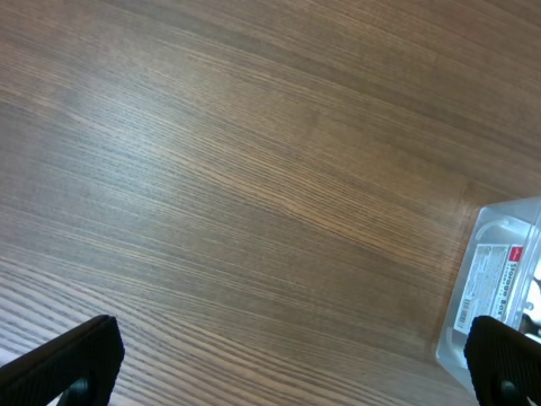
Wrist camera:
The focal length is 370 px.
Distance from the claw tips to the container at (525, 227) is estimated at twenty-five centimetres.
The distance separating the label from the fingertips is twenty-six centimetres.
